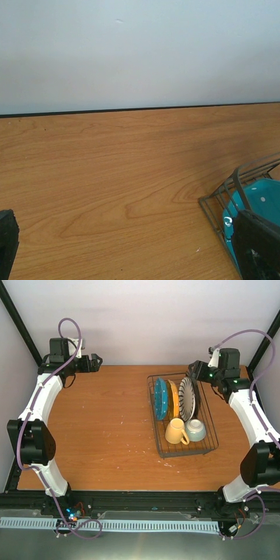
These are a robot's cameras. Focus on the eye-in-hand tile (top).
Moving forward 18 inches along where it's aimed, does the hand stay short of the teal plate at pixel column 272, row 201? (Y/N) N
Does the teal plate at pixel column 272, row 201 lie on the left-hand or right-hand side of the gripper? right
